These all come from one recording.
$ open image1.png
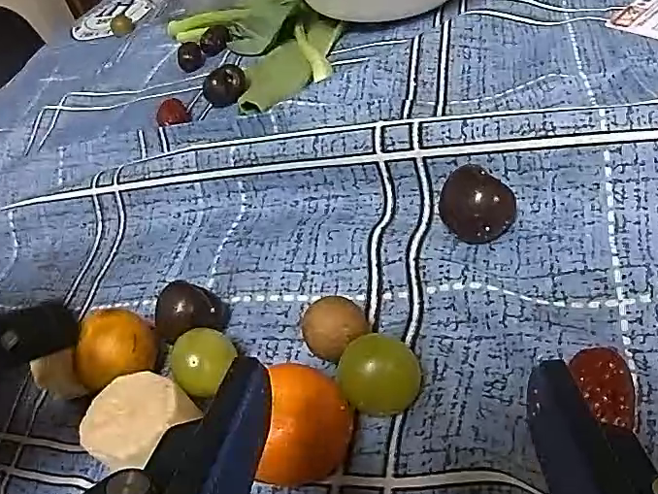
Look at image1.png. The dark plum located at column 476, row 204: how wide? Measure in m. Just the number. 0.029
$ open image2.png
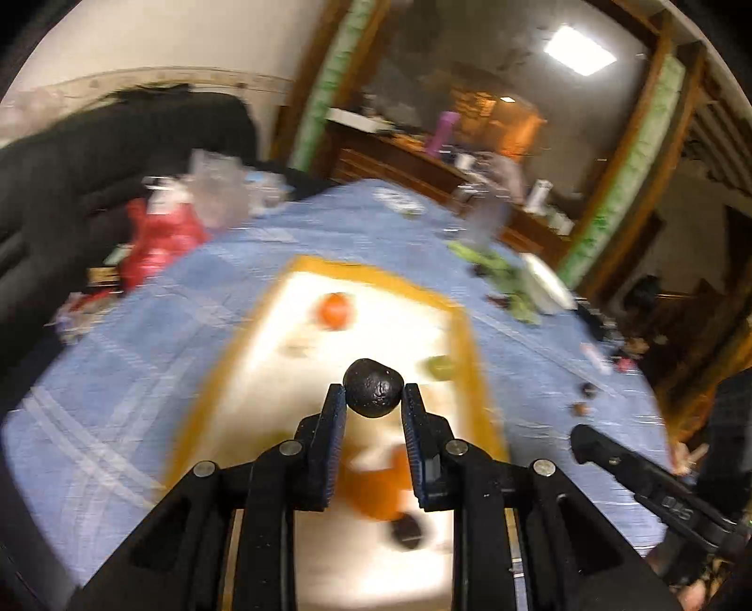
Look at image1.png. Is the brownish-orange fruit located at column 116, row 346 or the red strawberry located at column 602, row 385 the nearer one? red strawberry
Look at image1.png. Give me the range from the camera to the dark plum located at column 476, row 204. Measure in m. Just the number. 0.208
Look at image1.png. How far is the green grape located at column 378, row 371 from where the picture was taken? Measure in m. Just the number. 0.162
